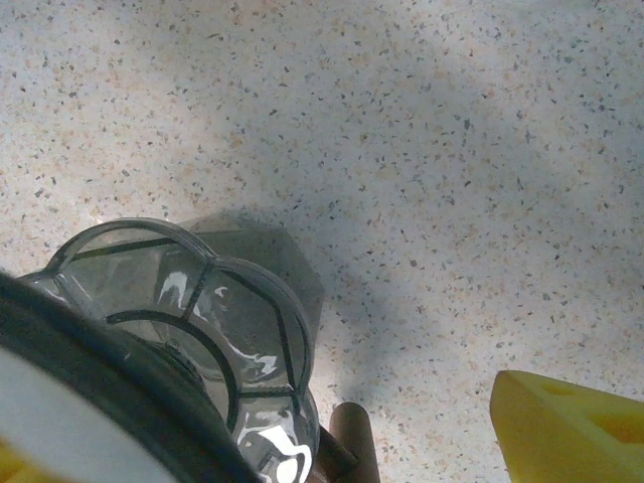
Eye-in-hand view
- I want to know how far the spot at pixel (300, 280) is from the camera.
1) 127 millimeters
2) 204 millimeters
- 2
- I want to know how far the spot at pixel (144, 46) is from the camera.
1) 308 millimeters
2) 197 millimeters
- 2
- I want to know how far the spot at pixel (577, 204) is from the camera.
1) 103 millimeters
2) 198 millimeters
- 2
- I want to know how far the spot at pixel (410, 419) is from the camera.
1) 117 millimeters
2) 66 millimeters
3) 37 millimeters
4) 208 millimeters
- 4
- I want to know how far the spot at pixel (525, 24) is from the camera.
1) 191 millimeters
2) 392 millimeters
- 1
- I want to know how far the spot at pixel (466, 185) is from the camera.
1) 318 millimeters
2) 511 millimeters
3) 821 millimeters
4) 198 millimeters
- 4
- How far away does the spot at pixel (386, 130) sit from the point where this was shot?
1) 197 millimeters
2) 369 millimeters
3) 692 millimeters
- 1
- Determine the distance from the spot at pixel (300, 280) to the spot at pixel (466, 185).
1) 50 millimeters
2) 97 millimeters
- 2
